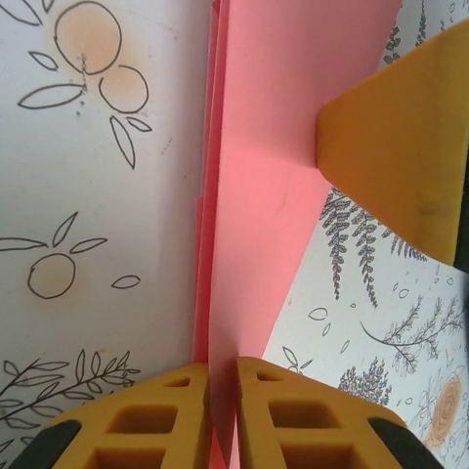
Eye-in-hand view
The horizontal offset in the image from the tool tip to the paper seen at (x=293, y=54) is 17 millimeters right.
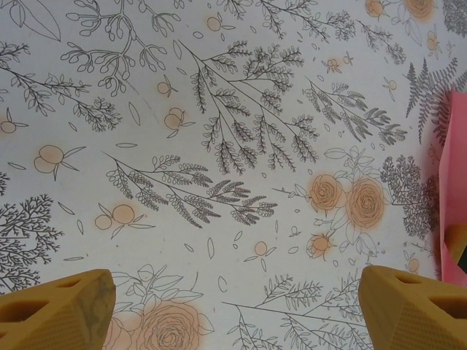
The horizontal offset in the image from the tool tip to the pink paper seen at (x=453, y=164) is 200 millimeters right.
